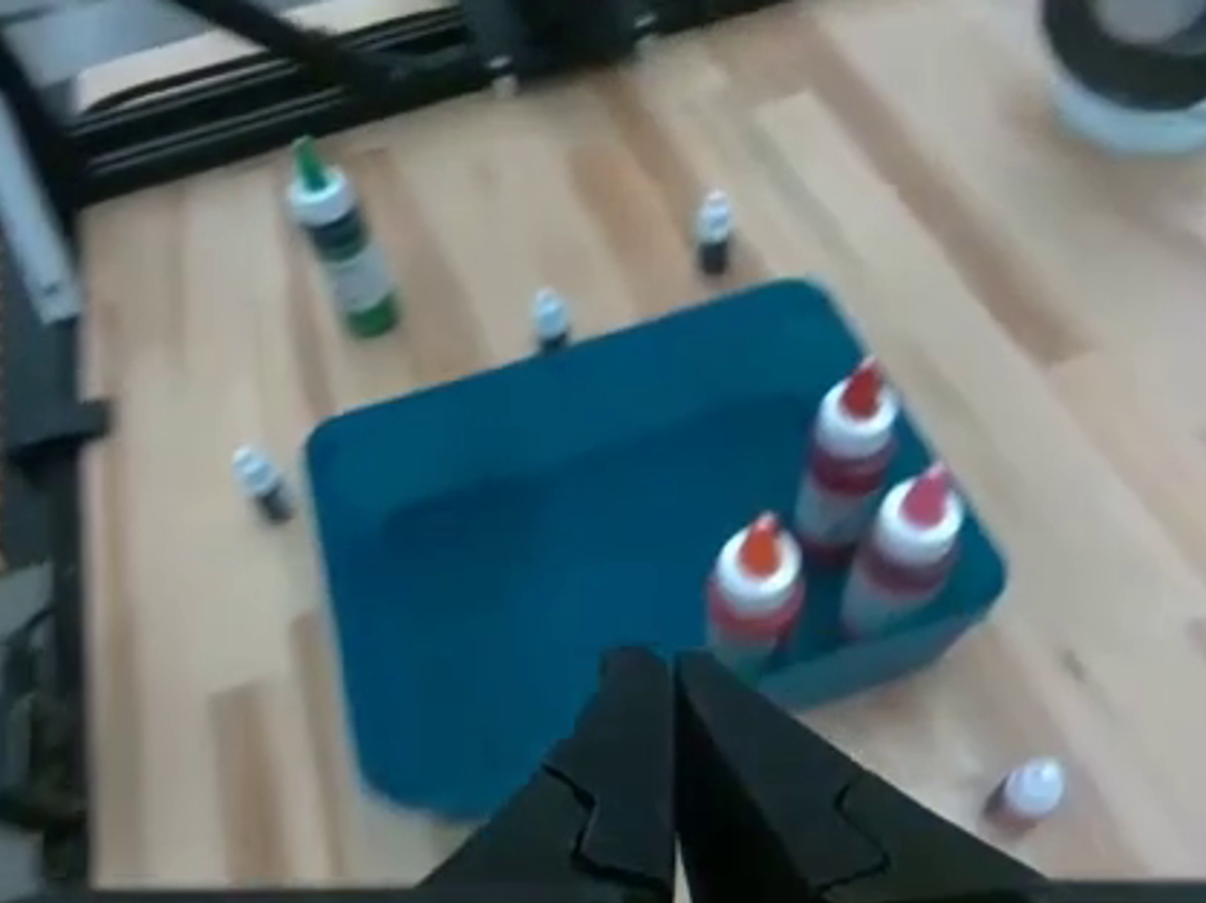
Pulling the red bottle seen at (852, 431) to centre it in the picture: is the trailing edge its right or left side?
right

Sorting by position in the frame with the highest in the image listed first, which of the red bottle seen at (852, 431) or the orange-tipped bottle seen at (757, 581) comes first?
the red bottle

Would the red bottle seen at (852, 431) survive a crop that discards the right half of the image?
no

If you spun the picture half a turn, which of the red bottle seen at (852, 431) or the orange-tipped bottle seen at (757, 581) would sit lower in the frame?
the red bottle

